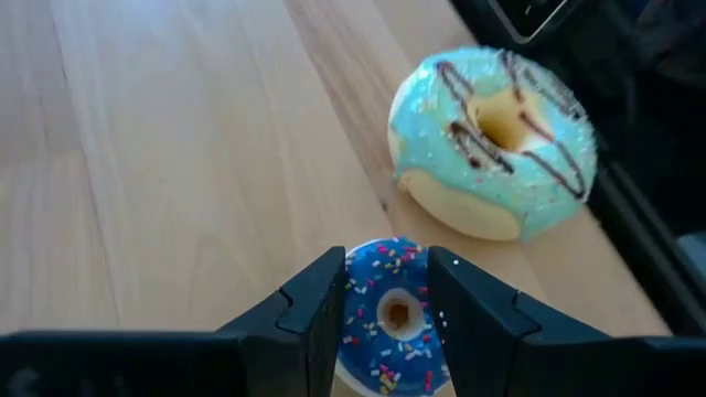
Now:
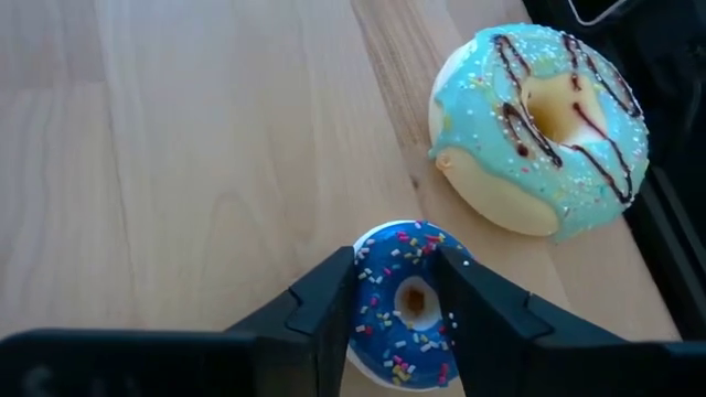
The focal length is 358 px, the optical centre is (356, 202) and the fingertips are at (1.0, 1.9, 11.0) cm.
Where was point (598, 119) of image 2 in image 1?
[543, 125]
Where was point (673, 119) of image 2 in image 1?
[617, 115]
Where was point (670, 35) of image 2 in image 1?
[598, 42]
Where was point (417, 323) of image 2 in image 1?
[401, 334]
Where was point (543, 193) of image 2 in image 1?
[500, 200]
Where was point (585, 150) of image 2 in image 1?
[534, 155]
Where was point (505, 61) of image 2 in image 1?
[449, 84]
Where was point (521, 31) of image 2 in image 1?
[459, 56]
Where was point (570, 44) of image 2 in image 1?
[508, 61]
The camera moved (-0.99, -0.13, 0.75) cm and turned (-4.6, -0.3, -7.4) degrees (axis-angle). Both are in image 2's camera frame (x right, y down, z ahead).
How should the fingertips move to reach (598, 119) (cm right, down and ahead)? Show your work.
Match in image 1: (543, 125)
Lens distortion: small
Without the rotation = (543, 125) rotated by (4.6, 0.3, 7.4) degrees = (559, 120)
Parallax in x = 559 - 598 = -39 px
Pixels from centre = 559 - 356 = 203 px
Depth = (focal length * move right - pixels from centre * move ahead) / parallax = (358 * (-0.99) - 203 * 0.75) / (-39) = (-354.42 - 152.25) / (-39) = -506.67 / (-39) = 13.0 cm
Right of the camera = (x - centre x) * depth / focal length = (598 - 356) * 13.0 / 358 = 8.8 cm
Down from the camera = (y - centre y) * depth / focal length = (119 - 202) * 13.0 / 358 = -3.0 cm
Offset = (right, down, depth) - fingertips = (8.8, -3.0, 13.0) - (1.0, 1.9, 11.0) = (7.8, -4.9, 2.0) cm
Between the fingers? no
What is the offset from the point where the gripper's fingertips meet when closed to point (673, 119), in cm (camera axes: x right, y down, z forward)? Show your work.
Match in image 1: (617, 115)
Lens distortion: small
Without the rotation = (617, 115) rotated by (4.6, 0.3, 7.4) degrees = (636, 119)
Parallax in x = 636 - 673 = -37 px
Pixels from centre = 636 - 356 = 280 px
Depth = (focal length * move right - pixels from centre * move ahead) / parallax = (358 * (-0.99) - 280 * 0.75) / (-37) = (-354.42 - 210) / (-37) = -564.42 / (-37) = 15.3 cm
Right of the camera: about 13.8 cm
Down from the camera: about -3.6 cm
Offset = (right, down, depth) - fingertips = (13.8, -3.6, 15.3) - (1.0, 1.9, 11.0) = (12.8, -5.5, 4.3) cm
Between the fingers? no
